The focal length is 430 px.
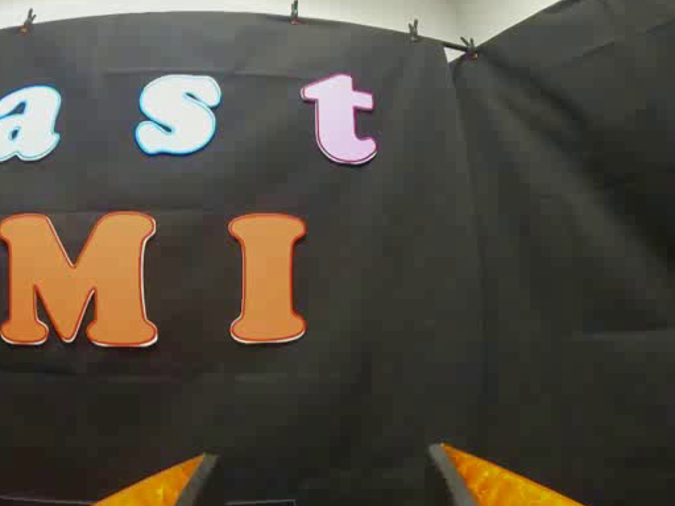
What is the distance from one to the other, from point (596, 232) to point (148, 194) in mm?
1087

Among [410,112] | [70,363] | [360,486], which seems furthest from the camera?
[410,112]

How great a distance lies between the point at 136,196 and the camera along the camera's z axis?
898mm

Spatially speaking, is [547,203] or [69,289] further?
[547,203]

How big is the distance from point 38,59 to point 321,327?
3.838 ft

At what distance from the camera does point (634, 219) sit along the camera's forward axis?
83.0cm

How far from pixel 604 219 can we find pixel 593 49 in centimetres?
54.0

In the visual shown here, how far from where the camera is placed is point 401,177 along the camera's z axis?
3.797ft

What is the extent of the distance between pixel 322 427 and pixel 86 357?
59.2 centimetres

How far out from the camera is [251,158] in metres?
1.01

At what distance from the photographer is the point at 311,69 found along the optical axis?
1135mm

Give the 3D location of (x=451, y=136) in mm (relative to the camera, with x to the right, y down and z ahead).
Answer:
(357, -421, 1253)

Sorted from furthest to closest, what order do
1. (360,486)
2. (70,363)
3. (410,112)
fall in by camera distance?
(410,112) > (360,486) > (70,363)

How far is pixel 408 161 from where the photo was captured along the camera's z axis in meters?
1.18

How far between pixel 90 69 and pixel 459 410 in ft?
4.87

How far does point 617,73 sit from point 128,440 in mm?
1578

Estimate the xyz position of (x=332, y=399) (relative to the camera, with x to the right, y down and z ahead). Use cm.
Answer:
(-0.9, 40.9, 97.9)

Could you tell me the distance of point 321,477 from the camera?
3.063ft

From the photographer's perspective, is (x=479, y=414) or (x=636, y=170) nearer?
(x=636, y=170)

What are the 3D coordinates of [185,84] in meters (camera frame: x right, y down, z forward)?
(-0.394, -0.515, 0.988)

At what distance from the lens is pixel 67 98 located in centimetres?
86.8

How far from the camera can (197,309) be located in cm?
90.8
